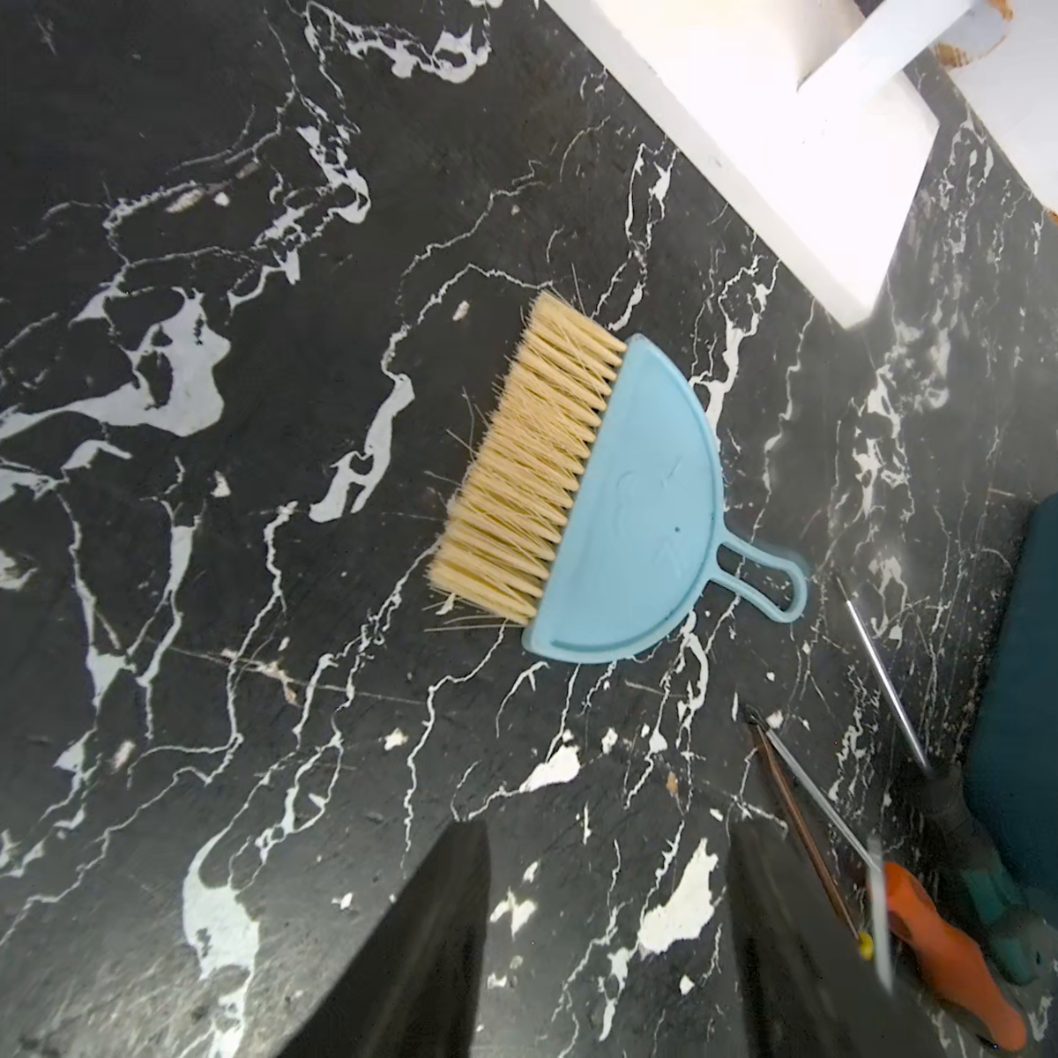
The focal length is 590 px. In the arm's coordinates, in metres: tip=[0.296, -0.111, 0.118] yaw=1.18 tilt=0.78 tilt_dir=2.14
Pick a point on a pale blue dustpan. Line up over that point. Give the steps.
Pale blue dustpan: pixel (636, 563)
Going straight down, the gripper lands at: (444, 733)
Gap right in the picture ≈ 0.068 m
Gap up in the picture ≈ 0.053 m
Picture right, in the arm's axes = (cos(yaw), sin(yaw)) = (cos(1.18), sin(1.18)) = (0.381, 0.925)
Picture up, in the arm's axes = (-sin(yaw), cos(yaw)) = (-0.925, 0.381)
Move = gap right · picture right + gap up · picture up = 0.068 · (0.381, 0.925) + 0.053 · (-0.925, 0.381) = (-0.023, 0.083) m
Target = tip + move = (0.296, -0.111) + (-0.023, 0.083) = (0.273, -0.028) m
Distance to move = √((-0.023)² + 0.083²) = 0.086 m
Lined up already (within 0.02 m)? 0.086 ≥ 0.02, so no
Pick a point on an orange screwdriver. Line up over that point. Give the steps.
Orange screwdriver: pixel (959, 979)
Going straight down, the gripper lands at: (444, 733)
Gap right in the picture ≈ 0.219 m
Gap up in the picture ≈ -0.112 m
Picture right, in the arm's axes = (cos(yaw), sin(yaw)) = (cos(1.18), sin(1.18)) = (0.381, 0.925)
Picture up, in the arm's axes = (-sin(yaw), cos(yaw)) = (-0.925, 0.381)
Move = gap right · picture right + gap up · picture up = 0.219 · (0.381, 0.925) + (-0.112) · (-0.925, 0.381) = (0.187, 0.160) m
Target = tip + move = (0.296, -0.111) + (0.187, 0.160) = (0.483, 0.049) m
Distance to move = √(0.187² + 0.160²) = 0.246 m
Lined up already (within 0.02 m)? 0.246 ≥ 0.02, so no
